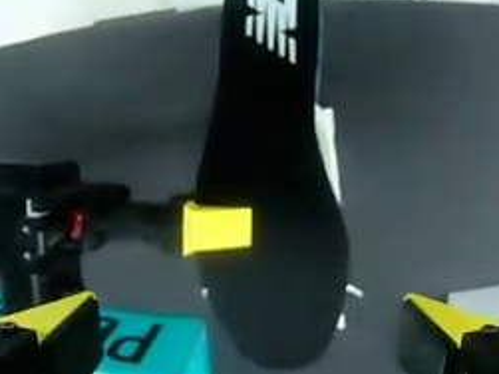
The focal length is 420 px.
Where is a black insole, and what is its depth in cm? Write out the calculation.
Position in the image: (277, 293)
Endpoints: (201, 162), (321, 156)
Span in pixels = √((321 − 201)² + (162 − 156)²) = 120 px
Physical span ≈ 6.7 cm
Distance = focal length × physical span ÷ span in pixels = 420 × 6.7 ÷ 120 = 23.4 cm
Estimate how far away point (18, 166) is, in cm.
21.4
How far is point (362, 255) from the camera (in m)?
0.50
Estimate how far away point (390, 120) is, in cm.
49.4
